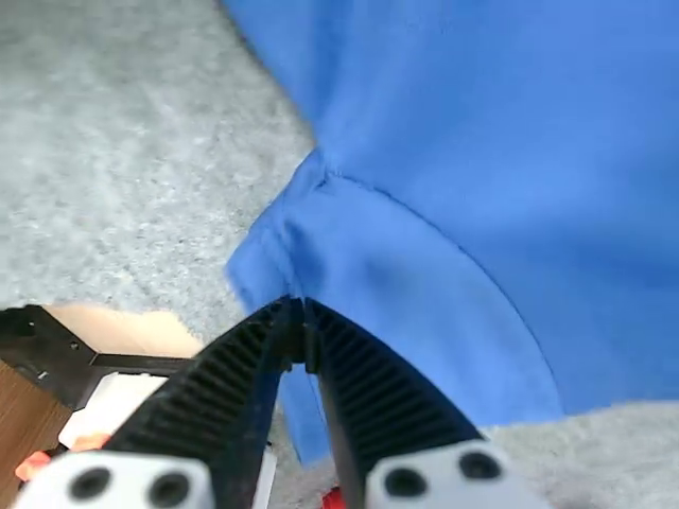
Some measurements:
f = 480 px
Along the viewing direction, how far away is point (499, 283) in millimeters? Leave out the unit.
166

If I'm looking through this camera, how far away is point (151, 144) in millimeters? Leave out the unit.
149

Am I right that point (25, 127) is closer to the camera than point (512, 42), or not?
no

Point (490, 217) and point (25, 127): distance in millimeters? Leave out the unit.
147

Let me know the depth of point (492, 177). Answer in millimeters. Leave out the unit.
148

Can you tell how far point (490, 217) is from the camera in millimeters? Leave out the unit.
155

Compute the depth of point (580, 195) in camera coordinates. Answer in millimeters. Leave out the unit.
148

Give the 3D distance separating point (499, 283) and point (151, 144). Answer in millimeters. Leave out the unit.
123

